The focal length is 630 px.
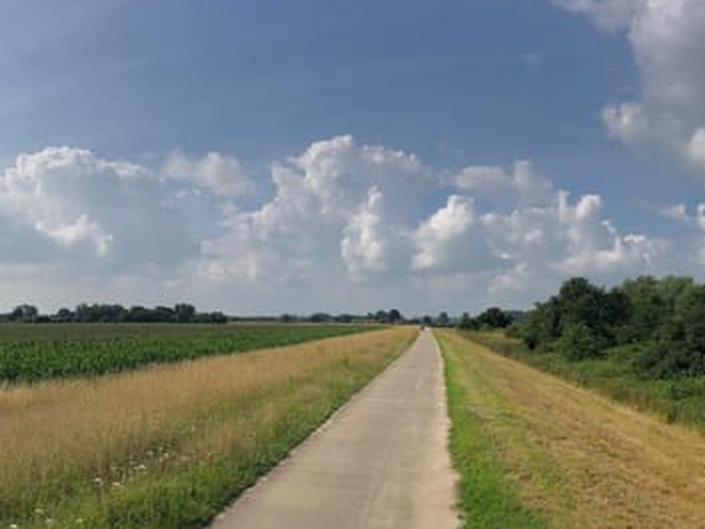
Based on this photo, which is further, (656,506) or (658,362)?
(658,362)

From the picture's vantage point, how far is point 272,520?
23.5 feet

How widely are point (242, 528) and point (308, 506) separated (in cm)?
119

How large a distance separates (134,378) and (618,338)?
4801cm

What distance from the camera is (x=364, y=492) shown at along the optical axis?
867 centimetres

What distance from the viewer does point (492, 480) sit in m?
9.04

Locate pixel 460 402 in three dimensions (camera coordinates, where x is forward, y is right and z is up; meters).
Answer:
(18.93, 3.25, -4.23)

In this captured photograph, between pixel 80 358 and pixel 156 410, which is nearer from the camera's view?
pixel 156 410

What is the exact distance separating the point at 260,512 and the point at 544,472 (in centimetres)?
467

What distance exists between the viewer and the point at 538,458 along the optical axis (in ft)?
35.2

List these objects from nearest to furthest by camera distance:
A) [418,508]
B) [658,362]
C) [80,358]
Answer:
[418,508] → [80,358] → [658,362]

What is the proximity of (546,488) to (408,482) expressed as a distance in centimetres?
198

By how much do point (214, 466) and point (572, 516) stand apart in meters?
4.94

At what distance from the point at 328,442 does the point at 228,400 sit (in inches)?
188

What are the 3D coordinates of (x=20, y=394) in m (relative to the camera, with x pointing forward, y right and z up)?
(15.39, -8.37, -3.31)

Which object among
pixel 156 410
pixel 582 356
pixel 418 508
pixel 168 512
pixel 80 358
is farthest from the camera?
pixel 582 356

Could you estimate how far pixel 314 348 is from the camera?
145ft

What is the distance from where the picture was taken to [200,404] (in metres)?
15.1

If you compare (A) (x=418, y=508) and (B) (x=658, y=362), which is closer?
(A) (x=418, y=508)

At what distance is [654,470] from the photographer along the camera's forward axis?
12.0 metres

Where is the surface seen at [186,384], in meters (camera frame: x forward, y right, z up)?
(17.80, -4.80, -3.51)

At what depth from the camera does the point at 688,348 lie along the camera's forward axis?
32.4 metres

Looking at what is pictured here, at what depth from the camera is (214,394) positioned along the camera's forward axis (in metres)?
16.7
